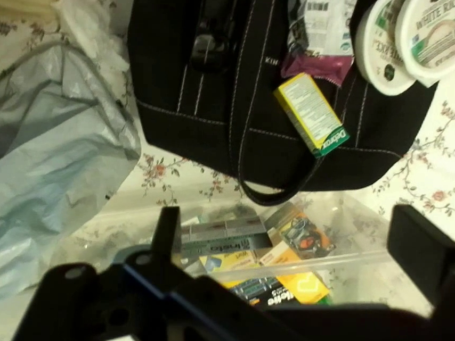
Query: Width of the yellow-green box please.
1. 9 centimeters
2. 2 centimeters
3. 3 centimeters
4. 5 centimeters
Result: 4.
Query: Check the length of the yellow-green box.
1. 21 centimeters
2. 11 centimeters
3. 5 centimeters
4. 43 centimeters
Result: 2.
Query: Let me know the depth of the silver pouch.
1. 22 centimeters
2. 45 centimeters
3. 11 centimeters
4. 5 centimeters
Result: 2.
Query: Checking: how far is the yellow-green box from my camera right now?
1. 33 centimeters
2. 49 centimeters
3. 73 centimeters
Result: 2.
